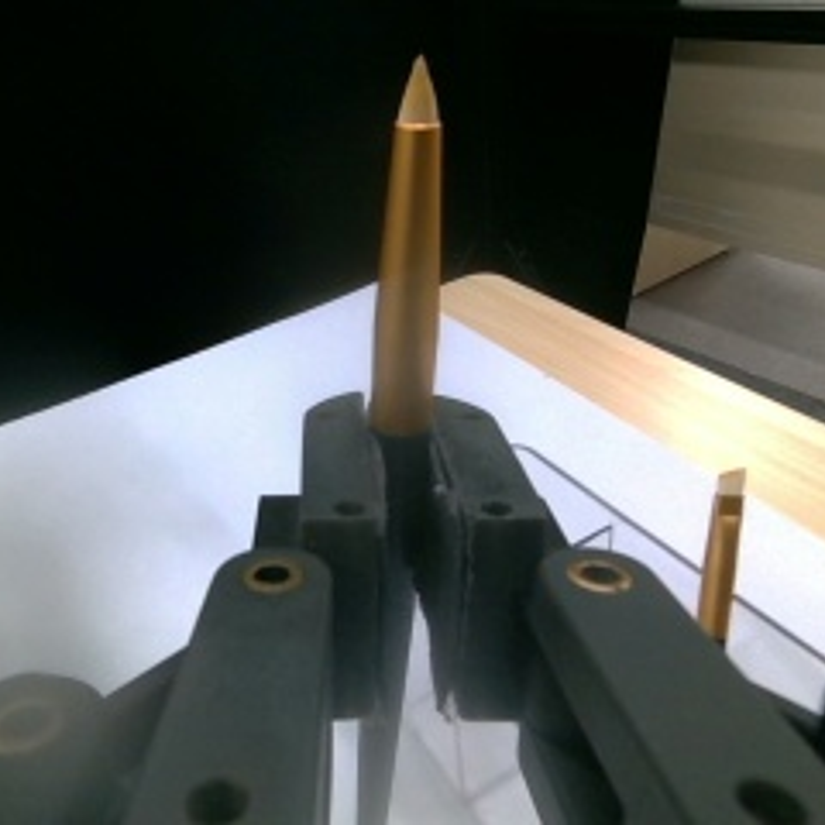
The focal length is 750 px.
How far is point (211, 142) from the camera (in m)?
0.875
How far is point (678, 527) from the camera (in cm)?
33.7
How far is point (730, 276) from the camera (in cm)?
184.4
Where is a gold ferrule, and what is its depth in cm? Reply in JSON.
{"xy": [407, 300], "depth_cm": 9.1}
